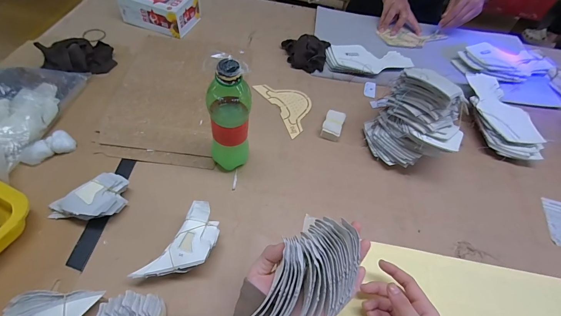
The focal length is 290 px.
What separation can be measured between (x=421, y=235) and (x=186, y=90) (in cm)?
49.6

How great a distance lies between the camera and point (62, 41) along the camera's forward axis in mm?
590

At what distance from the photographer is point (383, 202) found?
472 mm

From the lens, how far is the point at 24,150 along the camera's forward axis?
455 millimetres

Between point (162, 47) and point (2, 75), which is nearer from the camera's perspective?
point (2, 75)

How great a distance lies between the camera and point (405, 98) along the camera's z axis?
18.02 inches

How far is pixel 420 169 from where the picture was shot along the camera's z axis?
1.679 ft

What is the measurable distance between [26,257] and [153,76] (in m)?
0.374

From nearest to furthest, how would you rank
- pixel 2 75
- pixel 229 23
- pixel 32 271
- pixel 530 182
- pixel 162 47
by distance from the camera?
pixel 32 271, pixel 2 75, pixel 530 182, pixel 162 47, pixel 229 23

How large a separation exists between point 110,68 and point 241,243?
0.458 m

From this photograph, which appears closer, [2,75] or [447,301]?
[447,301]

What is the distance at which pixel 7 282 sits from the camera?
365 millimetres

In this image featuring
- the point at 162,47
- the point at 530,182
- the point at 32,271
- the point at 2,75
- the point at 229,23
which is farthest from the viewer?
the point at 229,23

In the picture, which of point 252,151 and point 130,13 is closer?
point 252,151

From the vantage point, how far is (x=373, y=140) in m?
0.517

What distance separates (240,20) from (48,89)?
1.509ft

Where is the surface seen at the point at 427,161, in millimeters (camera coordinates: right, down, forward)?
(260, 6, 519)

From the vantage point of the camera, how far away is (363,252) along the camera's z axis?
305 millimetres

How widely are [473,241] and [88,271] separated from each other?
55.7cm

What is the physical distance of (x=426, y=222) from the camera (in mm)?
460

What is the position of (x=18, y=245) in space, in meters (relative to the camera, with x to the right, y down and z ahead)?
(-0.350, 0.117, 0.391)

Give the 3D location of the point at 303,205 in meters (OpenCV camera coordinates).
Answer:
(0.037, 0.076, 0.466)

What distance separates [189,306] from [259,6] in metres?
0.754
